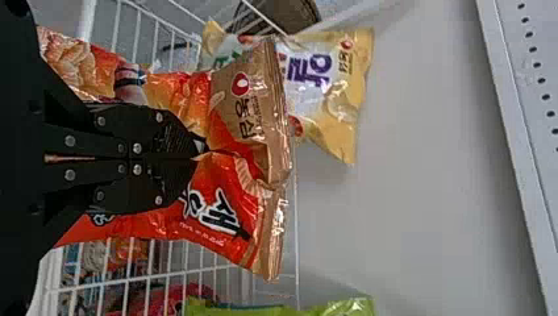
distance from camera to pixel (449, 75)	0.320 m
point-to-point distance pixel (449, 75)–pixel (379, 184)	0.147 m
range to pixel (519, 44)	0.274 m
distance from camera to pixel (249, 275)	0.428 m
pixel (320, 158) distance from viewpoint	0.400 m
deeper object, pixel (432, 267) vs pixel (379, 184)	Pixel (379, 184)
